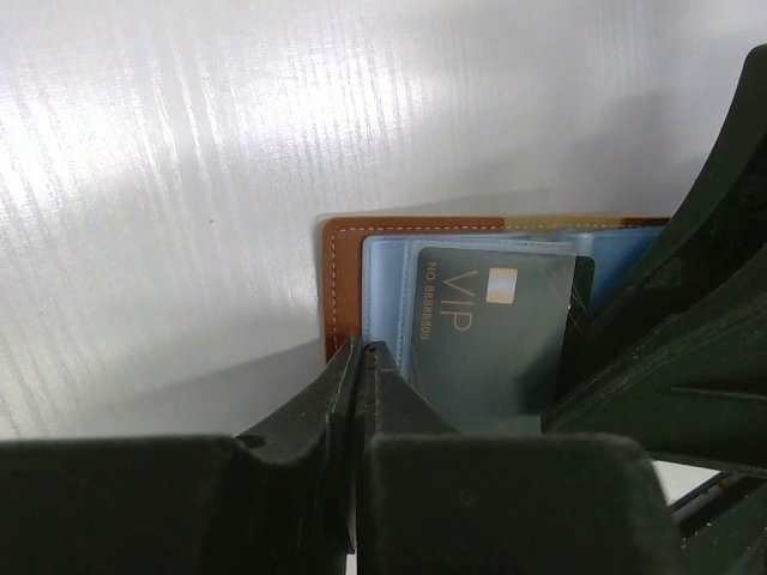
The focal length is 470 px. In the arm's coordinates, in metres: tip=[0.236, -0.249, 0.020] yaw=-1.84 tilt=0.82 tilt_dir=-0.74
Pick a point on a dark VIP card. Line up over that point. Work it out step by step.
Dark VIP card: at (491, 312)
Going straight down, the gripper lands at: (356, 345)
Offset right in the picture: about 0.035 m
Offset up in the picture: about 0.014 m
Picture right, in the arm's axes = (cos(yaw), sin(yaw)) = (cos(-1.84), sin(-1.84)) = (-0.266, -0.964)
Picture up, in the arm's axes = (-sin(yaw), cos(yaw)) = (0.964, -0.266)
Move = offset right * picture right + offset up * picture up = 0.035 * (-0.266, -0.964) + 0.014 * (0.964, -0.266) = (0.004, -0.037) m
Target = tip + move = (0.236, -0.249) + (0.004, -0.037) = (0.240, -0.286) m
Length of the move = sqrt(0.004^2 + (-0.037)^2) = 0.037 m
Lined up to begin with (within 0.02 m)? 0.037 >= 0.02, so no
